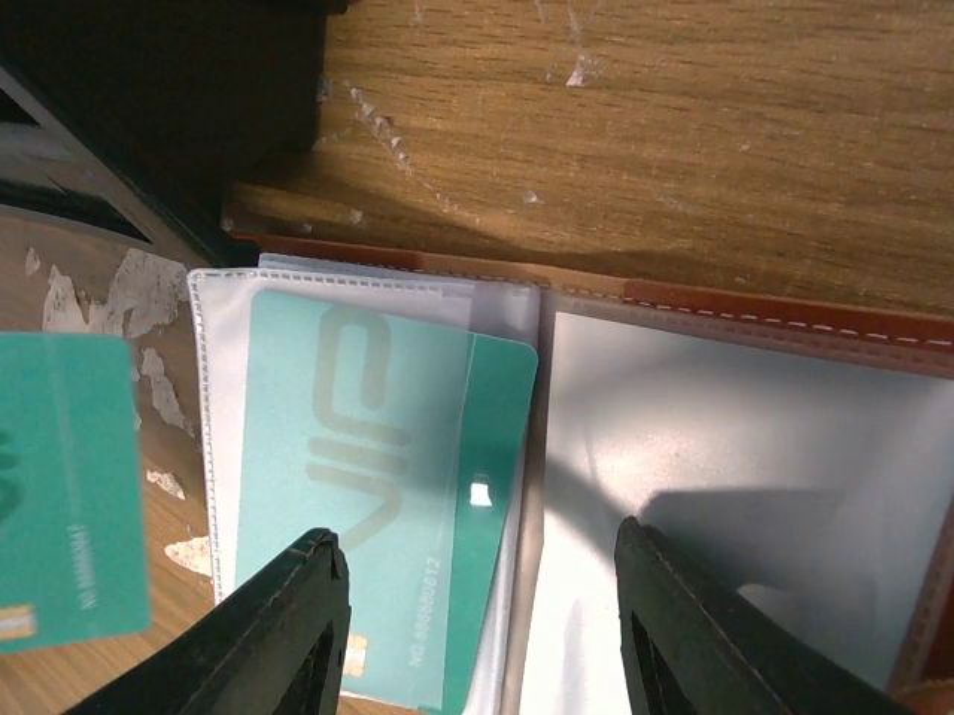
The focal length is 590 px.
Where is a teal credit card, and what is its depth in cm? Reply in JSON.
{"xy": [385, 420], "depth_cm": 11.0}
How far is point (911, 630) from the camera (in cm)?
8.2
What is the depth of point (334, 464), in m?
0.115
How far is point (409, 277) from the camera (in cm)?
10.5
